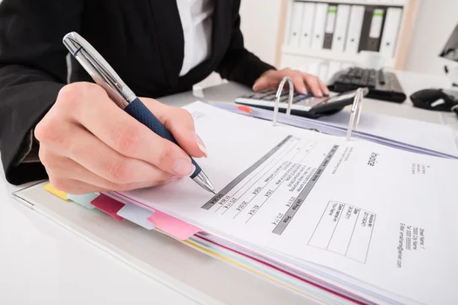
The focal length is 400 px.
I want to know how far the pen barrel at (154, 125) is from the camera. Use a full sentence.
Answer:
The camera depth at the pen barrel at (154, 125) is 0.260 metres.
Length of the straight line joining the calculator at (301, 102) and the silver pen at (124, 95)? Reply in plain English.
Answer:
Straight-line distance, the calculator at (301, 102) to the silver pen at (124, 95): 0.290 metres.
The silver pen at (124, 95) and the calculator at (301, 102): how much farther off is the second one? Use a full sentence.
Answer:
Subtracting the depth of the silver pen at (124, 95) from that of the calculator at (301, 102) gives 0.237 metres.
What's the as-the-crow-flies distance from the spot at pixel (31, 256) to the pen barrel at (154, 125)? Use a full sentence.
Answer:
The straight-line distance between the spot at pixel (31, 256) and the pen barrel at (154, 125) is 0.113 metres.
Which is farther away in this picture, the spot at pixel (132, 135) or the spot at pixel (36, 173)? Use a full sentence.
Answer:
Looking at the spot at pixel (132, 135) and the spot at pixel (36, 173), the one further back is the spot at pixel (36, 173).
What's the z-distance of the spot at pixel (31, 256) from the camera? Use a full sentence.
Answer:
The image puts the spot at pixel (31, 256) at a depth of 0.249 metres.
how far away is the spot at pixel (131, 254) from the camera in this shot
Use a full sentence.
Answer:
The image puts the spot at pixel (131, 254) at a depth of 0.248 metres.
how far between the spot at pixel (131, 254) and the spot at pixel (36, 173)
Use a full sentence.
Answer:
The segment joining the spot at pixel (131, 254) and the spot at pixel (36, 173) has a length of 0.125 metres.
